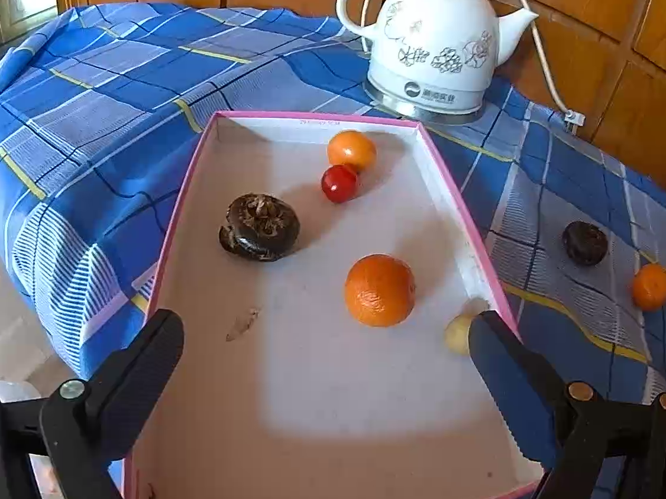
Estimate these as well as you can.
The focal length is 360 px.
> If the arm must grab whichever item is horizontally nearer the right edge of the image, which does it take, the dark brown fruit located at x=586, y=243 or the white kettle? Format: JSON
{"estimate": "the dark brown fruit"}
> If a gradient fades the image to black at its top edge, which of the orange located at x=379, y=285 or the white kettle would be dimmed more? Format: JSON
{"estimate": "the white kettle"}
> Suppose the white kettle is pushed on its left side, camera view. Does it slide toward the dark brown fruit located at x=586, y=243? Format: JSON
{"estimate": "yes"}
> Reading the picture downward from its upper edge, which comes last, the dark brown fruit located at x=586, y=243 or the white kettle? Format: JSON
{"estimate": "the dark brown fruit"}
